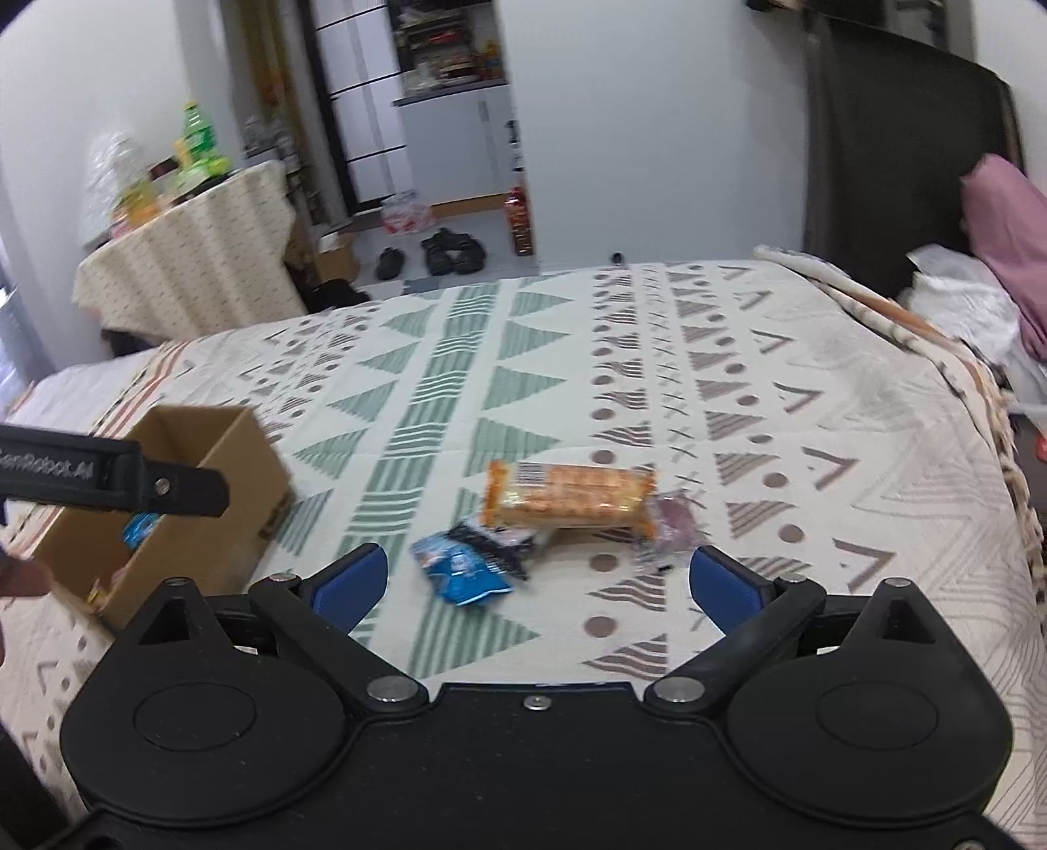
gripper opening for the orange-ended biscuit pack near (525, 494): 3.9 centimeters
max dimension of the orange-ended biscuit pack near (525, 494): 9.6 centimeters
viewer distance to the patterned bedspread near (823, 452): 32.2 centimeters
